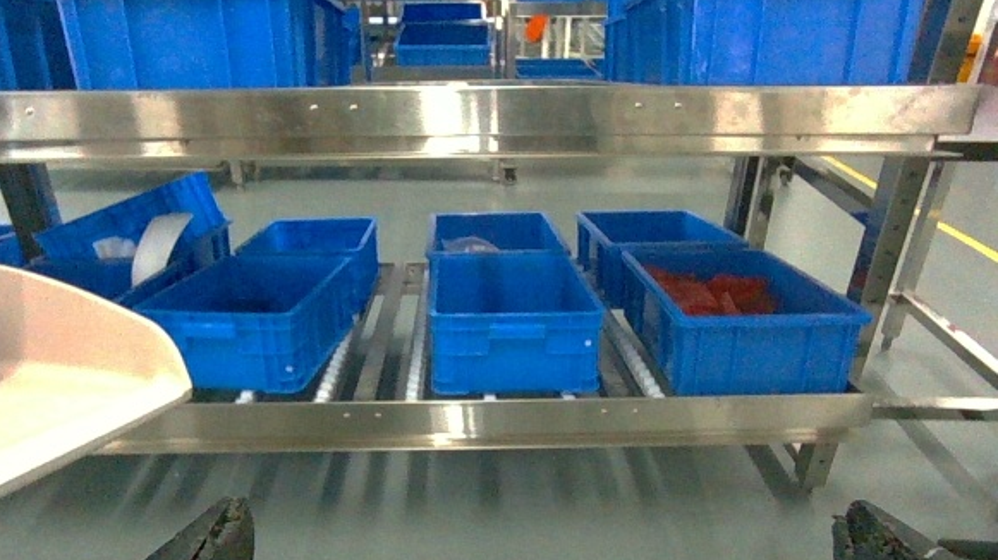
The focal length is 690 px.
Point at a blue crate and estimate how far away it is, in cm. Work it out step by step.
Location: (492, 353)
Opposite edges: (430, 324), (601, 322)
Span in the image = sqrt((601 - 430)^2 + (324 - 322)^2) = 171 px
Actual span: about 30.7 cm
Depth = focal length * actual span / span in the image = 690 * 30.7 / 171 = 123.9 cm
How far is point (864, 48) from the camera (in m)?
1.004
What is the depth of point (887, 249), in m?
1.229
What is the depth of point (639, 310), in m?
1.485
